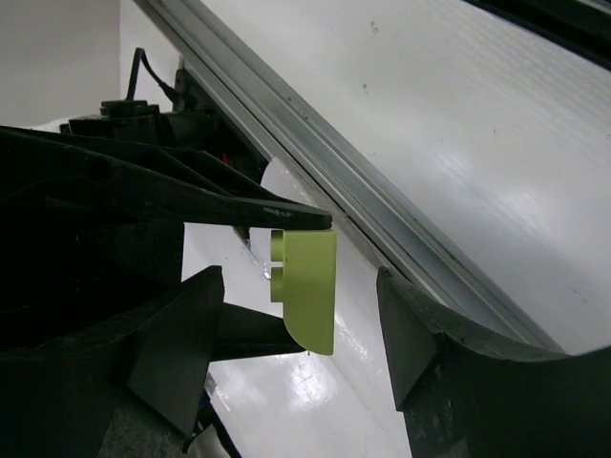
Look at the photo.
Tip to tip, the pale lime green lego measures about 44mm.
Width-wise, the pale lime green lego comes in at 23mm.
